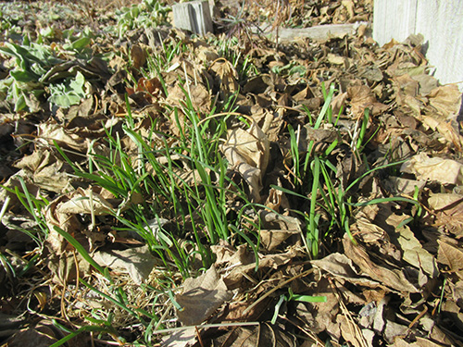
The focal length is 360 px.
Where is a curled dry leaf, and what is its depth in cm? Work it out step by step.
Position in the image: (248, 155)
Edges: (243, 130), (257, 202)
Apparent size = √((257 − 243)² + (202 − 130)²) = 73 px
Physical size ≈ 7.7 cm
Distance from the camera = focal length × physical size / apparent size = 360 × 7.7 / 73 = 38.0 cm
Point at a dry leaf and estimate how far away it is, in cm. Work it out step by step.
Position in the image: (202, 297)
Edges: (180, 320), (219, 276)
Apparent size = √((219 − 180)² + (320 − 276)²) = 59 px
Physical size ≈ 5.1 cm
Distance from the camera = focal length × physical size / apparent size = 360 × 5.1 / 59 = 31.1 cm
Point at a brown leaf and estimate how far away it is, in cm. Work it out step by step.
Position in the image: (377, 269)
Edges: (343, 243), (418, 291)
Apparent size = √((418 − 343)² + (291 − 243)²) = 89 px
Physical size ≈ 7.6 cm
Distance from the camera = focal length × physical size / apparent size = 360 × 7.6 / 89 = 30.7 cm
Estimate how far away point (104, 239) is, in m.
0.357
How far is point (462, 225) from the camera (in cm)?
35.4
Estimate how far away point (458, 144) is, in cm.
44.4
